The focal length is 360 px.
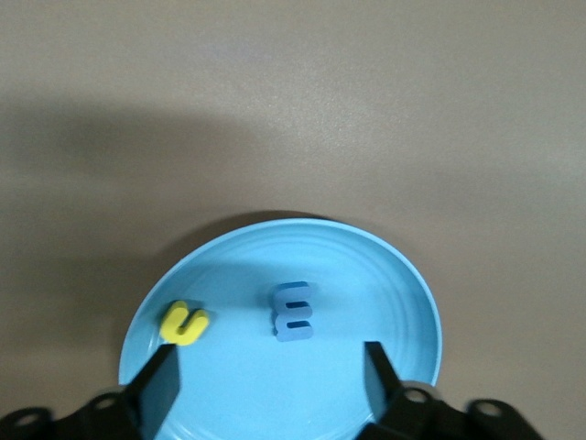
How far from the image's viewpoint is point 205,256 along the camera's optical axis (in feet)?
0.63

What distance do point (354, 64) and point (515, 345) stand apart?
24.1 centimetres

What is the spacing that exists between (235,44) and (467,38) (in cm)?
13.6

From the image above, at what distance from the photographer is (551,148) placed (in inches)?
9.31

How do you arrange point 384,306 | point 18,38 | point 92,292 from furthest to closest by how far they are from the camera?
point 384,306 > point 92,292 > point 18,38

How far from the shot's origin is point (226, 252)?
200mm

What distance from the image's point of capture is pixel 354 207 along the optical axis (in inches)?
8.73

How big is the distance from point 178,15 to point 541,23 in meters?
0.21

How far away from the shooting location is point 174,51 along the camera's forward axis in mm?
183

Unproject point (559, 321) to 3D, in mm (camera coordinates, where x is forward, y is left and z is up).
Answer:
(275, -207, -78)

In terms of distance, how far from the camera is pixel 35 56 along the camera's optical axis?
173mm

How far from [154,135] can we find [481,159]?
201 mm

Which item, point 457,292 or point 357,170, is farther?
point 457,292

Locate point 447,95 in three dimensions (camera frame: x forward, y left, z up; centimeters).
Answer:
(21.5, -9.3, 7.7)

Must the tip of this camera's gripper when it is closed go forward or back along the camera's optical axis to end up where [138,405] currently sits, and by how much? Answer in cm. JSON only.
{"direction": "back", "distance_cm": 5.0}

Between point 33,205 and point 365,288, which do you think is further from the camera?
point 365,288

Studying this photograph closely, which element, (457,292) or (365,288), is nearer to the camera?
(365,288)

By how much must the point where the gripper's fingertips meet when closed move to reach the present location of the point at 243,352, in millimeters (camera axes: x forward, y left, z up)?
(62, 22, -24)

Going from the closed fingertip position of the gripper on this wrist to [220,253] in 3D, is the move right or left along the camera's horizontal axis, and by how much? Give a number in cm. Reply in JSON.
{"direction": "left", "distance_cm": 3.1}

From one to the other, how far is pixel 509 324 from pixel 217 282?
0.724 feet

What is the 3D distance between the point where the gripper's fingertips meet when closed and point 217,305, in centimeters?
6.3

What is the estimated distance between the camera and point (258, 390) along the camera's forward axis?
23.5cm

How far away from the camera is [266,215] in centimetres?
21.3

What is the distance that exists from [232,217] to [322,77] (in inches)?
3.77

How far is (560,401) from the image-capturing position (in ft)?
0.97

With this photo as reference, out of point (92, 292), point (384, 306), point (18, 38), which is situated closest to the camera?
point (18, 38)

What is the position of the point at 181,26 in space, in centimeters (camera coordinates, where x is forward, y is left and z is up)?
(18.1, 5.8, 10.1)
